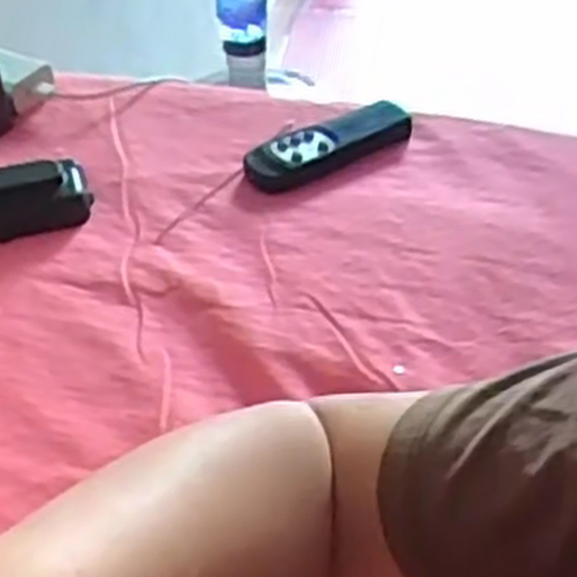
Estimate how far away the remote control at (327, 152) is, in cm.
65.2
